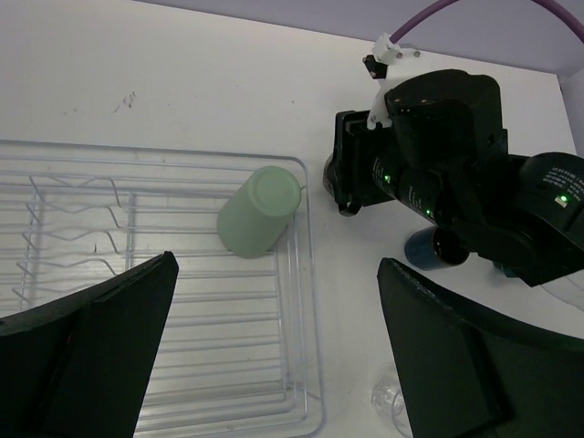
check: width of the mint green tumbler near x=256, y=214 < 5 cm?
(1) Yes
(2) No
2
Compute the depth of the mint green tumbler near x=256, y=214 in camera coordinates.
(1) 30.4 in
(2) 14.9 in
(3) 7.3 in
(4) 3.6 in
2
